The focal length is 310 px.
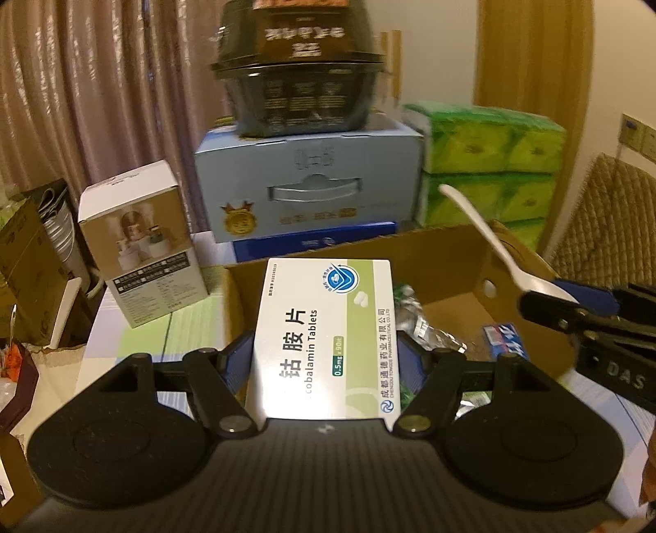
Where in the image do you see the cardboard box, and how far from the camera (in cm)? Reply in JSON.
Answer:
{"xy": [451, 250], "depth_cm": 36.3}

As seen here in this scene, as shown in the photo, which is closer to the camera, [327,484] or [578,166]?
[327,484]

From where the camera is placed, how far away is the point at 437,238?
34.3 centimetres

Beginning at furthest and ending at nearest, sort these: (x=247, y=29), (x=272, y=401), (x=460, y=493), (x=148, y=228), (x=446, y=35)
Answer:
(x=446, y=35) → (x=148, y=228) → (x=247, y=29) → (x=272, y=401) → (x=460, y=493)

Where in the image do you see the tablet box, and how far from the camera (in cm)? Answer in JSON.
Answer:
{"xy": [324, 336], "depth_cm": 11.1}

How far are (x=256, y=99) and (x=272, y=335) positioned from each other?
28.2 cm

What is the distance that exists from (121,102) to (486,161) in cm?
138.2

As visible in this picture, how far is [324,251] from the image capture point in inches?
12.20

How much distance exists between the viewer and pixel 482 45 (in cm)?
45.4

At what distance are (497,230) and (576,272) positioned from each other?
2.241 ft

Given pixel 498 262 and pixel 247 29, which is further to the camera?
pixel 498 262

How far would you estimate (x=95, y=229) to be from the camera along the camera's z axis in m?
0.283

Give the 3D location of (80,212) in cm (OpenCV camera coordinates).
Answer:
(-29.7, -5.9, 28.0)

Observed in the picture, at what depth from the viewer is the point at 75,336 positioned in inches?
36.01

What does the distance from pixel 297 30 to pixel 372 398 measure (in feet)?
1.086

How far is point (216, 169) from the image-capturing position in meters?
0.327

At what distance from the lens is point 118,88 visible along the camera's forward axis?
93.3cm

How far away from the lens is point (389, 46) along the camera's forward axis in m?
0.763

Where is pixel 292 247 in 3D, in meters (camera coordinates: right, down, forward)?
(-0.046, -0.020, 0.414)
